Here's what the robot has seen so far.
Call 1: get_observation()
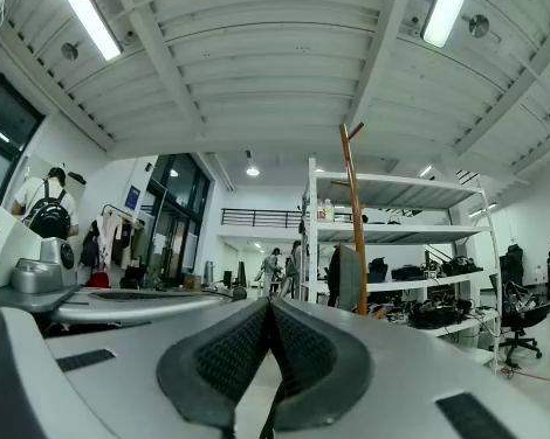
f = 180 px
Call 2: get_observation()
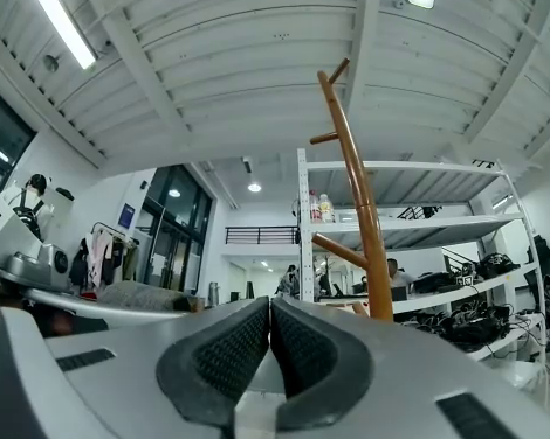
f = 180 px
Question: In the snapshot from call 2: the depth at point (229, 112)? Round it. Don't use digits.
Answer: six feet

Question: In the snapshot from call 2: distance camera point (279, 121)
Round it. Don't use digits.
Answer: six feet

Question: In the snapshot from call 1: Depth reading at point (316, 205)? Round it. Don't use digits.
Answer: four feet

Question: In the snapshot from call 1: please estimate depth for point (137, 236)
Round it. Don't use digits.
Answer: nine feet

